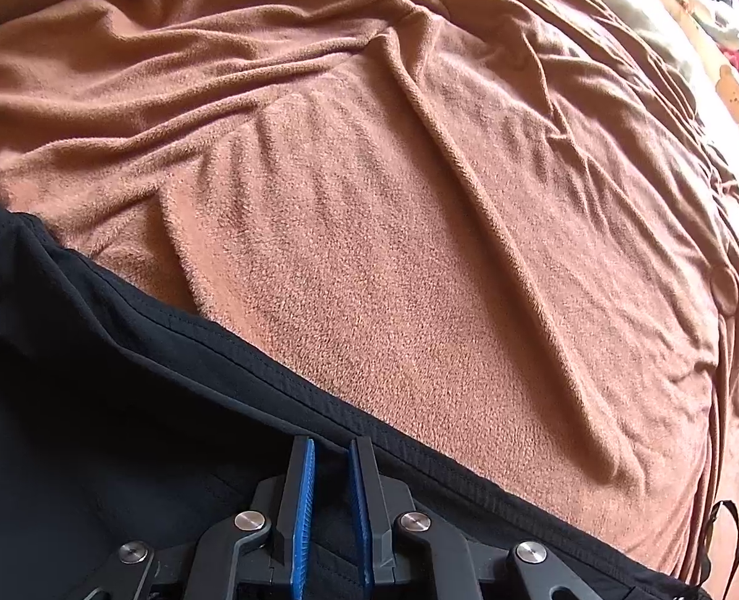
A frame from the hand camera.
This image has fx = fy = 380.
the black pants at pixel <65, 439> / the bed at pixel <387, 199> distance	168 mm
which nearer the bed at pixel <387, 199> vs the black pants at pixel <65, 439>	the black pants
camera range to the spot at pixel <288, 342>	140 mm
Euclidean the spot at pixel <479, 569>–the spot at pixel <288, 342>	104 mm
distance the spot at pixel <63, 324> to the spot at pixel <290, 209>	102 mm
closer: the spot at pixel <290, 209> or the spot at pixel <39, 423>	the spot at pixel <39, 423>
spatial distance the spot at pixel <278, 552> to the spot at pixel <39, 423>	101 mm
